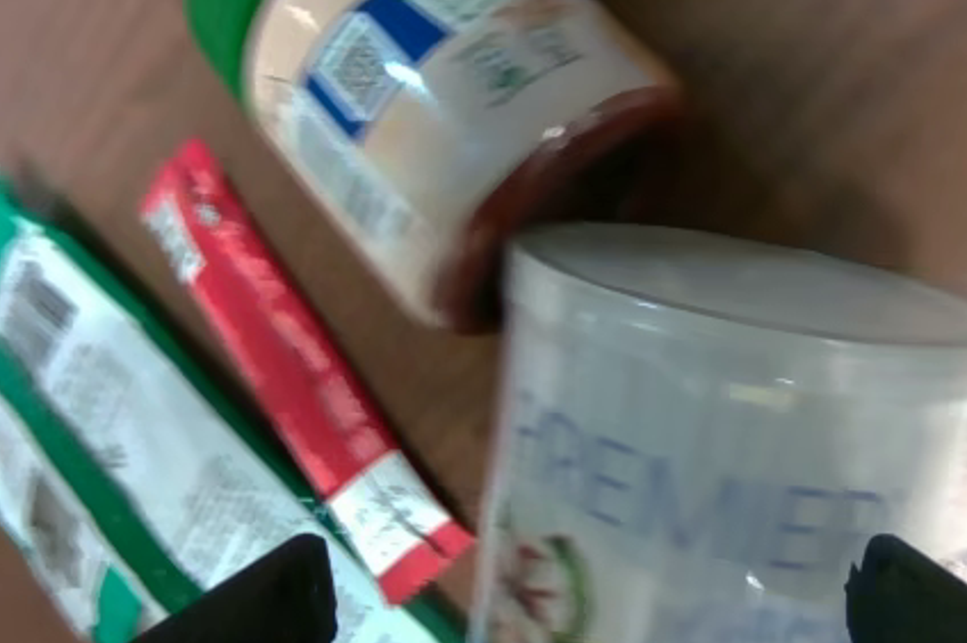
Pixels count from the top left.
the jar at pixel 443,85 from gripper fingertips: 73 mm
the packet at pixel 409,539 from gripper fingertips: 122 mm
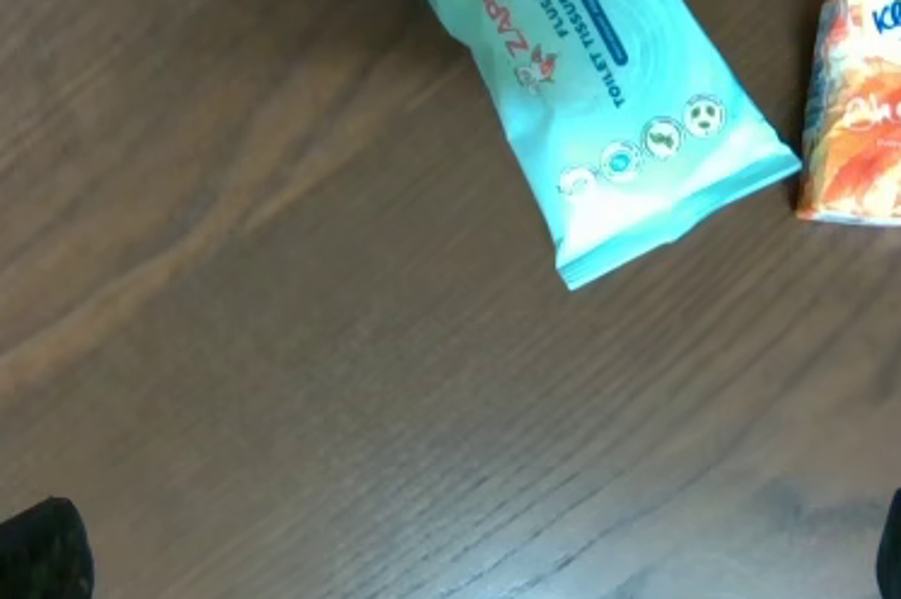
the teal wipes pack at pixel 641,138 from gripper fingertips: 184 mm
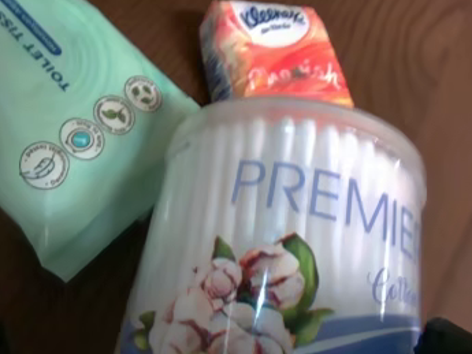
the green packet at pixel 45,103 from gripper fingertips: 88 mm
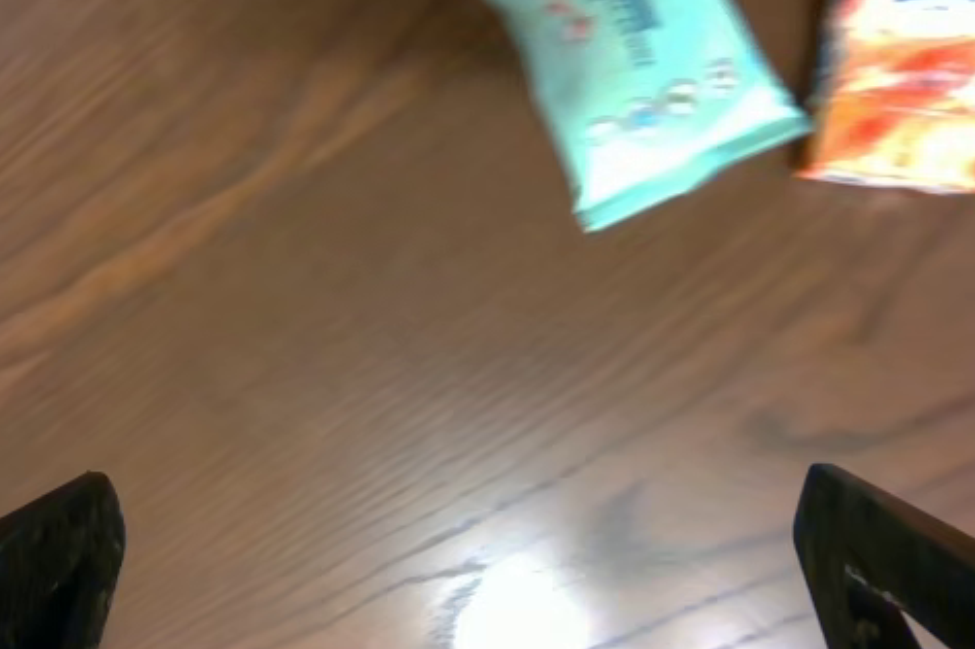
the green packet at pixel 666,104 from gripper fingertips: 190 mm
